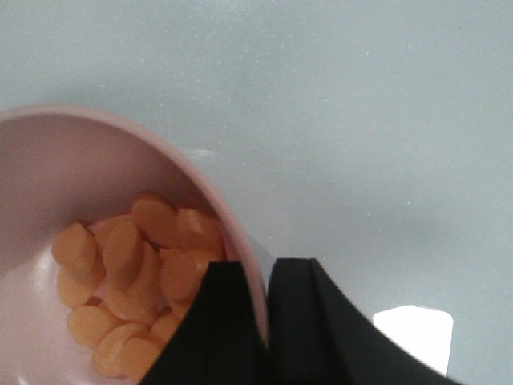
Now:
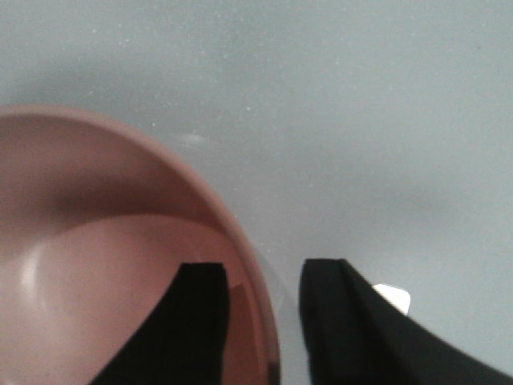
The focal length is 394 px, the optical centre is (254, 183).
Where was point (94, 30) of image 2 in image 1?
[115, 60]
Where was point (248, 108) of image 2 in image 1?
[256, 122]
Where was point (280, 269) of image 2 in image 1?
hidden
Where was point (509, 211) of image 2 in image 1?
out of view
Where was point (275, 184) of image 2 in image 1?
[283, 191]
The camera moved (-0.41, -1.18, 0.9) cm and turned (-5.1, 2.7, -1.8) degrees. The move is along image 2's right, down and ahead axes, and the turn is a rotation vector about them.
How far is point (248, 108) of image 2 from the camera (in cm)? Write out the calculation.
Same point in image 1: (256, 122)
Lens distortion: small
Corrected for the turn = (256, 122) rotated by (5.1, -2.7, 1.8) degrees = (240, 85)
Parallax in y = 85 - 108 = -23 px
Pixels from centre = 85 - 183 = -98 px
Depth = (focal length * move down - pixels from centre * move ahead) / parallax = (394 * (-1.18) - (-98) * 0.9) / (-23) = (-464.92 - (-88.2)) / (-23) = -376.72 / (-23) = 16.4 cm
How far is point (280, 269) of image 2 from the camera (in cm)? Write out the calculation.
Same point in image 1: hidden, so can't triangulate
Depth by eye ≈ 16.3 cm
